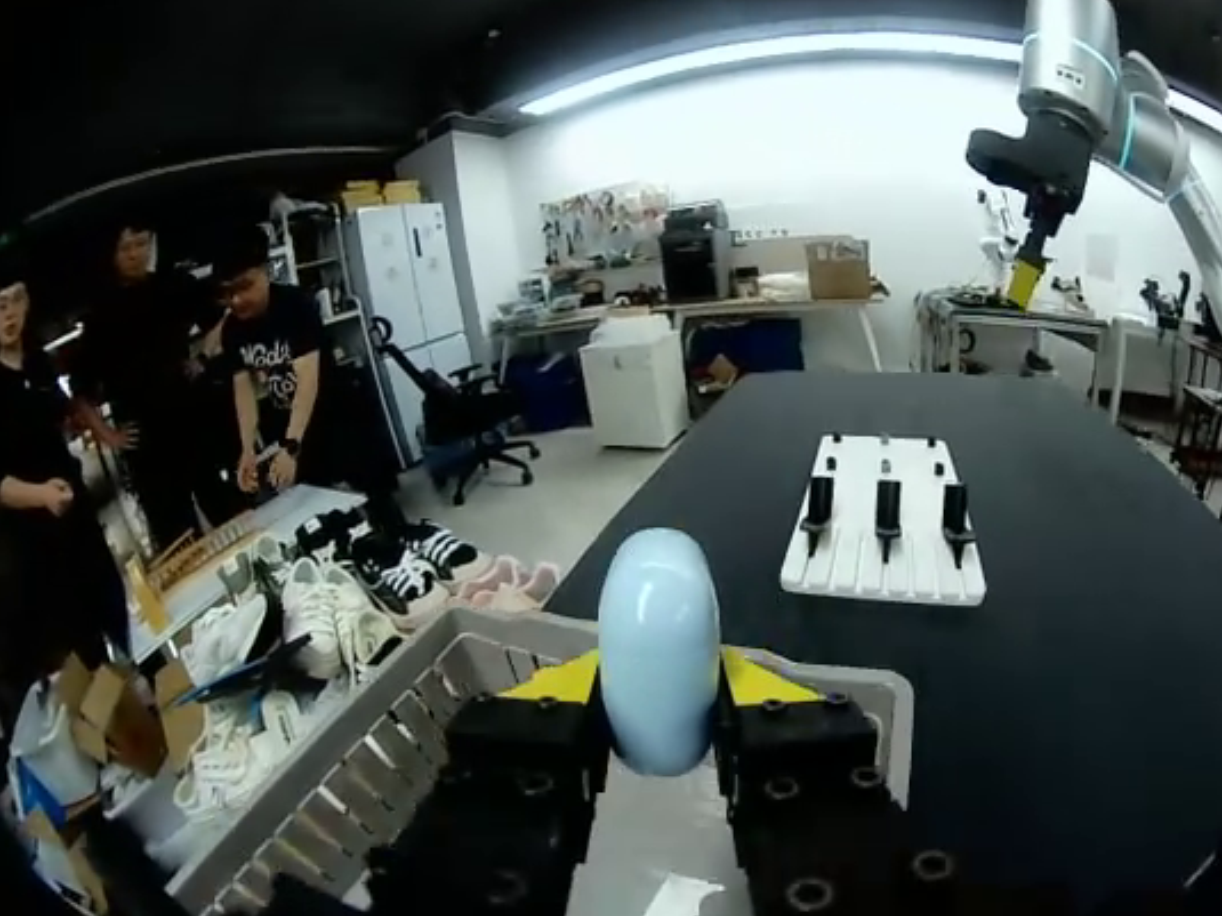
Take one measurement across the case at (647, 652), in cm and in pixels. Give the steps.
Physical size ≈ 2.2 cm
Edges: (598, 654), (717, 650)
Size in the image = √((717 - 598)² + (654 - 650)²) = 119 px
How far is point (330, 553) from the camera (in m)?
0.840
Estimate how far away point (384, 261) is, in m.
2.618
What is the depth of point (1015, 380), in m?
0.752
